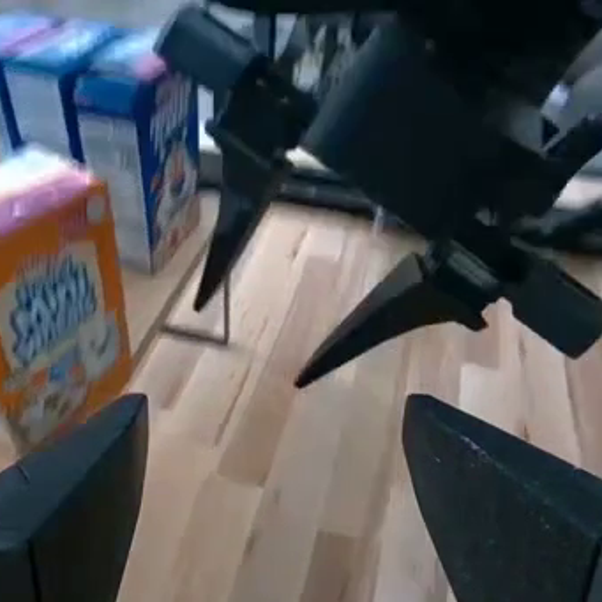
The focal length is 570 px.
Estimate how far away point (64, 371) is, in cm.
26.2
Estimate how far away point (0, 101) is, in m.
0.327
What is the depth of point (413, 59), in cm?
13.2
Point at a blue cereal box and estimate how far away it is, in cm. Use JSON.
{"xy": [135, 97], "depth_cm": 28.9}
